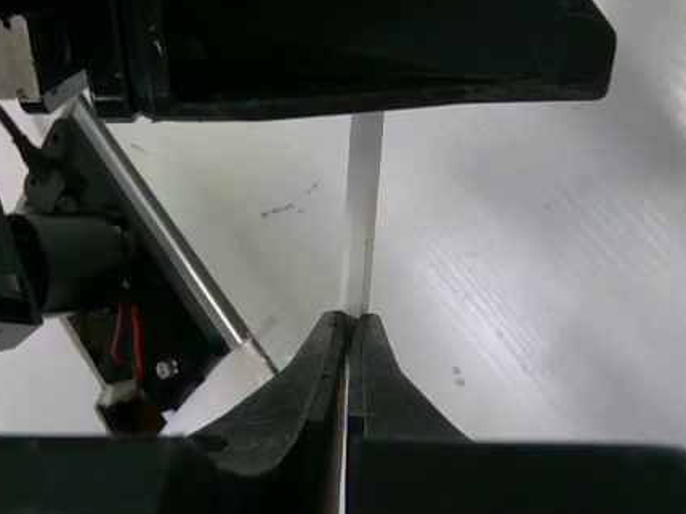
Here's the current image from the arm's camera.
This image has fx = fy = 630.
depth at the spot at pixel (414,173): 289 millimeters
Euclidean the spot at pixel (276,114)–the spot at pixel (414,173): 195 millimeters
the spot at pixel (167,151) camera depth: 382 millimeters
